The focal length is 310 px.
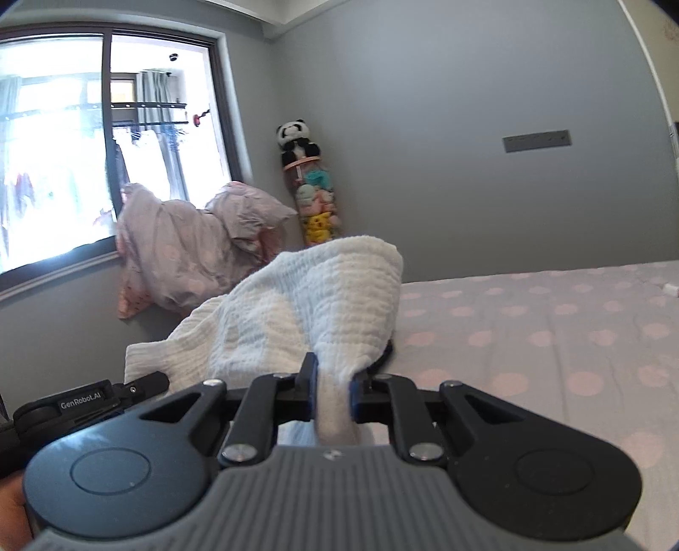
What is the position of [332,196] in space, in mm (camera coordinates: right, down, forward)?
(-11, -649, 2228)

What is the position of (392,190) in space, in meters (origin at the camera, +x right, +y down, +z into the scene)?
(0.401, -0.656, 2.078)

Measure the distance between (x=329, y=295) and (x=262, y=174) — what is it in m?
2.151

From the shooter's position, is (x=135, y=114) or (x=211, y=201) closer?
(x=211, y=201)

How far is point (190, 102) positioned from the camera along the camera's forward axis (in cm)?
257.2

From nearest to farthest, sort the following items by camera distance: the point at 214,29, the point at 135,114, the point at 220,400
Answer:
1. the point at 220,400
2. the point at 214,29
3. the point at 135,114

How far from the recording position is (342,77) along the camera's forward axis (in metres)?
2.005

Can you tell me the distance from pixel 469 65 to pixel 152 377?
2.223m

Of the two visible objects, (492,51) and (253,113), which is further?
(253,113)

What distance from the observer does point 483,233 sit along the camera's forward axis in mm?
1818

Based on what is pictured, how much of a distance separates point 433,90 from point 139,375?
216.8 centimetres

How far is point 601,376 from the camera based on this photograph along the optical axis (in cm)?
40.3

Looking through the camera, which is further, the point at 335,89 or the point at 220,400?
the point at 335,89

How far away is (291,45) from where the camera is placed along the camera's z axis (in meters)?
2.120

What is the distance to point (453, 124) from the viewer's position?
173.6cm

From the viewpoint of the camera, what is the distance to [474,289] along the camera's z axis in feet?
3.310

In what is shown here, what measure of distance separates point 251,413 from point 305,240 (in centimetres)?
231.1

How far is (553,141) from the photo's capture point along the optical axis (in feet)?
4.674

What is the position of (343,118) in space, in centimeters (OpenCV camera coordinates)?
(7.6, -123.0, 210.7)

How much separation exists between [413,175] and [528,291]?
134.1 centimetres

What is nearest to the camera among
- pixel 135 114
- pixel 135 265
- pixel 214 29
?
pixel 135 265

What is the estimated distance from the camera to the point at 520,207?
1.651 metres

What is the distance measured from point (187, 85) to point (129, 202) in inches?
86.39
